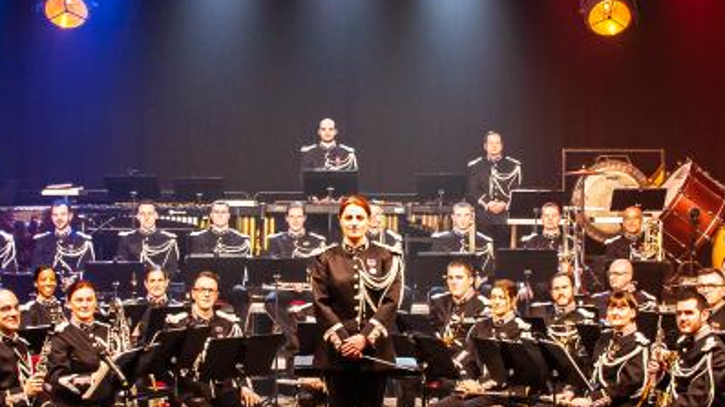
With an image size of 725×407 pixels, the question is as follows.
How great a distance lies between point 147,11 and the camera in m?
16.7

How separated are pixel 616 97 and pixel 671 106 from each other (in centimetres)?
76

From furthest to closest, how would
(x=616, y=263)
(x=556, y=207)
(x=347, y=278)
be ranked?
(x=556, y=207) → (x=616, y=263) → (x=347, y=278)

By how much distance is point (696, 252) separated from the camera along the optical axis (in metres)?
14.7

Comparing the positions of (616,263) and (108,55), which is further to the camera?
(108,55)

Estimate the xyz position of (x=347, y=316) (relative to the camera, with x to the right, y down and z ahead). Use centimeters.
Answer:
(-9, 72, 779)

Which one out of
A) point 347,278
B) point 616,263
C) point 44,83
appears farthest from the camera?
point 44,83

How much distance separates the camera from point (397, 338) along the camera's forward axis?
33.0 ft

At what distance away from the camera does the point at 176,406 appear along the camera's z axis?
861cm

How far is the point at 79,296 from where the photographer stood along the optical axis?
8750mm

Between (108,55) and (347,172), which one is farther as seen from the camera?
(108,55)

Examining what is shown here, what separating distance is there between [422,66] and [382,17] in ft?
2.87

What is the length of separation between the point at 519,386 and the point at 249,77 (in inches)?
329

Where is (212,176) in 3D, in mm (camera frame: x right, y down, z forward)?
(-2031, -372, 16650)

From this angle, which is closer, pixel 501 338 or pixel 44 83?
pixel 501 338

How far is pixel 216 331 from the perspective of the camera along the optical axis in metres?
9.82

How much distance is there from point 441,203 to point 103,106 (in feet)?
16.8

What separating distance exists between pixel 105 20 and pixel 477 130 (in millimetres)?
5290

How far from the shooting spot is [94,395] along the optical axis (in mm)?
8325

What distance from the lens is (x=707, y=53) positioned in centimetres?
1659

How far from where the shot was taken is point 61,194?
48.8ft

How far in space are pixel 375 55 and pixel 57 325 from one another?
8.85 m

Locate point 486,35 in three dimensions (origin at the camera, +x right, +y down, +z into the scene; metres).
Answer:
(1.71, -2.31, 16.80)
